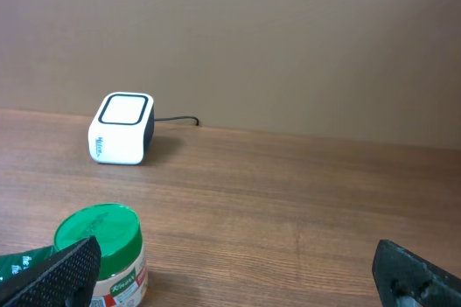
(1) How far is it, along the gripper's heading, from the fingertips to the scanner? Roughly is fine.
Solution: 35cm.
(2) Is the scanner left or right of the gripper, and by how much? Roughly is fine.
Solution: 19cm left.
